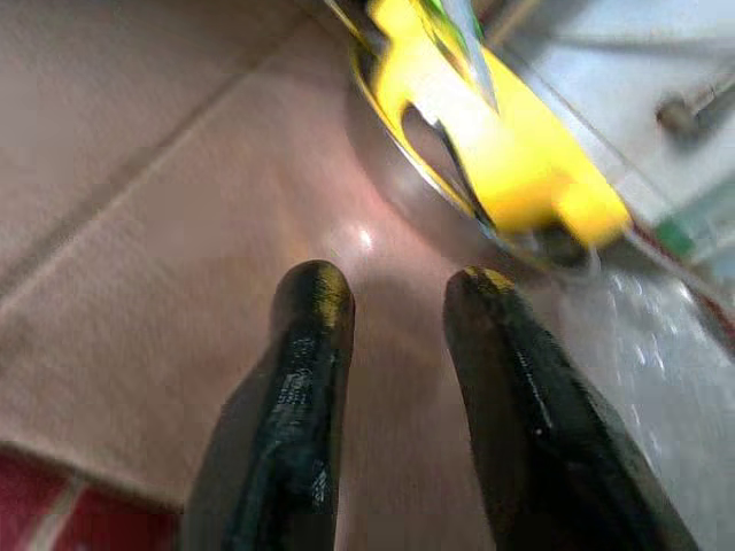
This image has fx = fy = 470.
How long would a straight line from pixel (x=450, y=69) to pixel (x=642, y=309) be, in inches? A rough figure will do.

The distance from pixel (x=450, y=69) to pixel (x=642, y=309) is 5 inches.

Judging by depth only, is pixel (x=642, y=309) nearer to the viewer than pixel (x=111, y=94)? (Y/N)

N.

Which has the larger depth value, pixel (x=550, y=239) or pixel (x=288, y=207)?

Of pixel (x=550, y=239) and pixel (x=288, y=207), the one farther from the camera is pixel (x=550, y=239).

How far is pixel (x=450, y=69) from where the picture was taken, in inches? A rough figure will do.

The camera is separated from pixel (x=450, y=69) by 6 inches.

7 inches — is pixel (x=24, y=245) closer than that to the camera? (Y/N)

Y.

Give the depth of pixel (x=373, y=471) relative to the camera. I need it in inches. A rough figure will do.

In camera coordinates, pixel (x=373, y=471) has a depth of 4 inches.

